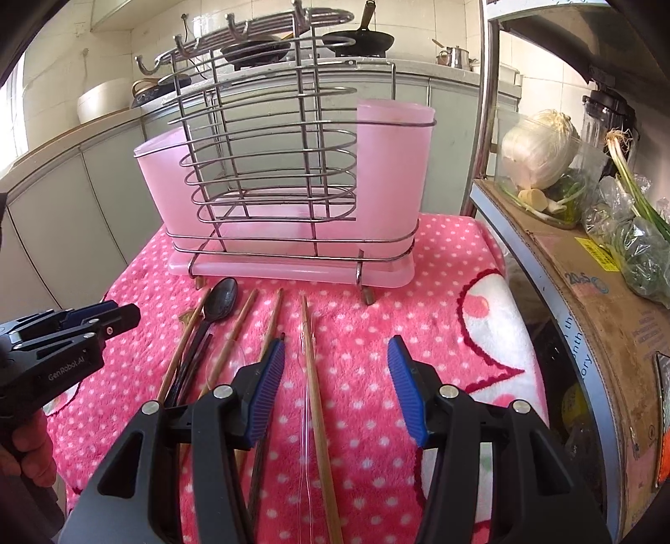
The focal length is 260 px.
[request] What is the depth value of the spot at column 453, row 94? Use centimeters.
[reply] 68.3 cm
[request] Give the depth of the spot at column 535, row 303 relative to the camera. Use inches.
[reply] 16.7 in
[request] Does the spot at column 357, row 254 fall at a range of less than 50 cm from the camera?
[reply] Yes
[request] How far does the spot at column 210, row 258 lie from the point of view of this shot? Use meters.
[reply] 0.248 m
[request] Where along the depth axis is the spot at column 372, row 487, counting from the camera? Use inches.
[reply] 4.8 in
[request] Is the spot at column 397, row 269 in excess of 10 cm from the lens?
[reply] Yes
